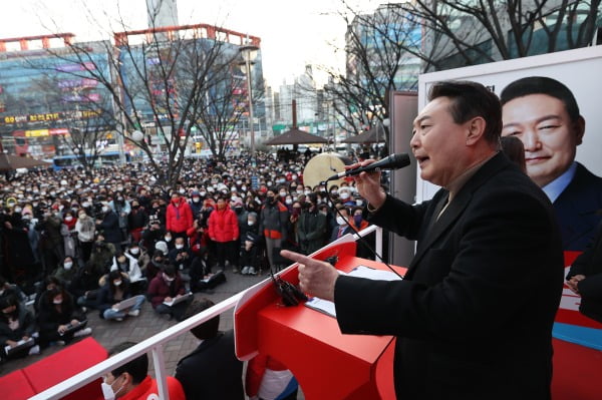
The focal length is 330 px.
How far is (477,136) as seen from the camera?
1.23 metres

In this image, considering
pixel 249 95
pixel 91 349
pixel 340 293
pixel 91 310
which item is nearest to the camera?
pixel 340 293

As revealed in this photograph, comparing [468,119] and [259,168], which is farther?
[259,168]

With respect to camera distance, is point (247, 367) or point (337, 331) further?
point (247, 367)

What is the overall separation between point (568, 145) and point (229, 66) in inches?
692

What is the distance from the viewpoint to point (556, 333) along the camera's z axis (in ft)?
8.75

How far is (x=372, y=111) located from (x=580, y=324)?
14.7 m

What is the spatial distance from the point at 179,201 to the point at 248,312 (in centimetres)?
841

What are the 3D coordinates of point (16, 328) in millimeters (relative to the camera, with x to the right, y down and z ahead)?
(-4928, 2225, 5695)

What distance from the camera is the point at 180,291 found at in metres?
6.85

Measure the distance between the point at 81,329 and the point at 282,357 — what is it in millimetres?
6089

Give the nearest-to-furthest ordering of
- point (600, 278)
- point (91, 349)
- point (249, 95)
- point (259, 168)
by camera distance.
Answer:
point (600, 278) < point (91, 349) < point (249, 95) < point (259, 168)

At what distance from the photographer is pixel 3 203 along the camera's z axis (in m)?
14.3

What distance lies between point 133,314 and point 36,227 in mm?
4911

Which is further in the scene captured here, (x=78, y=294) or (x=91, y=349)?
(x=78, y=294)

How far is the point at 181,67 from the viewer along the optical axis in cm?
1647

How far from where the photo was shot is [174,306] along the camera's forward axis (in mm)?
6438

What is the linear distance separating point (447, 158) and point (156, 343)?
1.64 metres

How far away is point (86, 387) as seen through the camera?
6.97 feet

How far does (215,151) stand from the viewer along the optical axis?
98.9 feet

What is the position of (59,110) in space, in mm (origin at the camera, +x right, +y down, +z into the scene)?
(-20426, -7559, 27828)

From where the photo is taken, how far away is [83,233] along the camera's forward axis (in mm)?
8977

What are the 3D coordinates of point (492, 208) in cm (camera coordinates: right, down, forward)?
(60, 3, 103)
